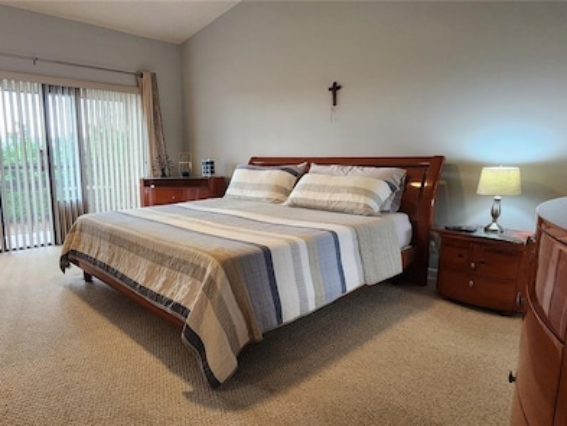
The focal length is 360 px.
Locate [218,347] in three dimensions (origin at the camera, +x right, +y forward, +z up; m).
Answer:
(-0.29, 1.56, -0.58)

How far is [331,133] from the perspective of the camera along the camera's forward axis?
12.1 ft

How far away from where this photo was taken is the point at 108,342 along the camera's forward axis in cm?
196

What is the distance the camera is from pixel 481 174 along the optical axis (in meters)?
2.86

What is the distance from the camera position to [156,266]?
192cm

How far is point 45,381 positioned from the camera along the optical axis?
1.56 meters

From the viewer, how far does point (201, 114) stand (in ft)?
16.5

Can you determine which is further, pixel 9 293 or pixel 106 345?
pixel 9 293

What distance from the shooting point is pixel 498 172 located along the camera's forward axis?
103 inches

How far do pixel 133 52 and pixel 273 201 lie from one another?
2.99m

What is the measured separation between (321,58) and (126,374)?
321 centimetres

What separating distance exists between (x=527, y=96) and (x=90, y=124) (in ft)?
14.2

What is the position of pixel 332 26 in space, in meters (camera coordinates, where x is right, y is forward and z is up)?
(0.42, 3.50, 1.73)

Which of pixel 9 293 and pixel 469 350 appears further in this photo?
pixel 9 293

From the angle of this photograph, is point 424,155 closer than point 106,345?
No

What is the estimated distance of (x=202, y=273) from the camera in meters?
1.67

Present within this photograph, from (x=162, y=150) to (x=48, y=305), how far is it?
2989 mm

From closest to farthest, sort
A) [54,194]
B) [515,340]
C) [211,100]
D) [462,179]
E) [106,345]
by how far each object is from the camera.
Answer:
[106,345] → [515,340] → [462,179] → [54,194] → [211,100]

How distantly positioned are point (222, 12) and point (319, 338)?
3988 millimetres

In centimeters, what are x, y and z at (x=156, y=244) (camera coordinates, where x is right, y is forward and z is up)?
(-72, 195, -18)

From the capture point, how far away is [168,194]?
4.40 meters

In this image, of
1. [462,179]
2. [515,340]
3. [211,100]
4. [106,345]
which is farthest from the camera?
[211,100]

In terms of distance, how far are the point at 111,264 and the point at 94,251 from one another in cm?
30
